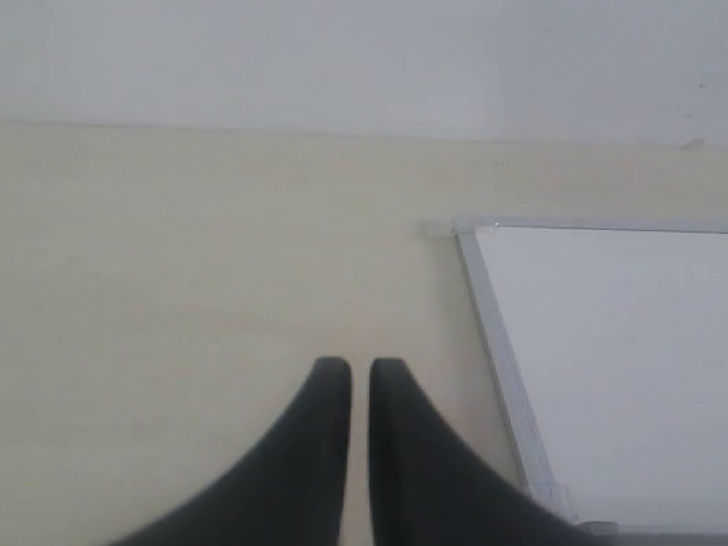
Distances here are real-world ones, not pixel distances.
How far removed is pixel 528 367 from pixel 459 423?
0.218 feet

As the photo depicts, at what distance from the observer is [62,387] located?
1.271 feet

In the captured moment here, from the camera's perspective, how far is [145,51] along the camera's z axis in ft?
2.063

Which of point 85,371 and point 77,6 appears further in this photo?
point 77,6

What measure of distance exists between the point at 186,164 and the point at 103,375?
275 mm

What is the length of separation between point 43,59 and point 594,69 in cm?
52.4

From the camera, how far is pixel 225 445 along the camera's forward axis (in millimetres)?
355

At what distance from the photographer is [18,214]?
1.772ft

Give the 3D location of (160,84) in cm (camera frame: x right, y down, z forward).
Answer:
(-19.6, -18.2, 64.9)

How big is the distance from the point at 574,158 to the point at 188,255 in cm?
39.2

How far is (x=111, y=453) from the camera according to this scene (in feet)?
1.149

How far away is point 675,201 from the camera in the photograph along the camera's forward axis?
59.3 centimetres

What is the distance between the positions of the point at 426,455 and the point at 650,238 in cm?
50.8

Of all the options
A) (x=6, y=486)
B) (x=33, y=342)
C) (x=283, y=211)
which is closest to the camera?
(x=6, y=486)

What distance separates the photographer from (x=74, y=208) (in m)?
0.550

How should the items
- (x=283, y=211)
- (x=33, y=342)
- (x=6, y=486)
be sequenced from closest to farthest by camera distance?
(x=6, y=486) < (x=33, y=342) < (x=283, y=211)

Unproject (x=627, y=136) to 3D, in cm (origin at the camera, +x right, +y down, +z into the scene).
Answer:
(27.1, -14.1, 69.0)

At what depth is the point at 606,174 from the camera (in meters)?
0.637

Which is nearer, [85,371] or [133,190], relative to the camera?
[85,371]

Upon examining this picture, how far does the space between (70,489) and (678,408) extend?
325 mm

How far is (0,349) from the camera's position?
0.411 metres

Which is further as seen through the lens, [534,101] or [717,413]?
[534,101]

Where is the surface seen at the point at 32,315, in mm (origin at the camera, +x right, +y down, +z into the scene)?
(-212, 27, 438)
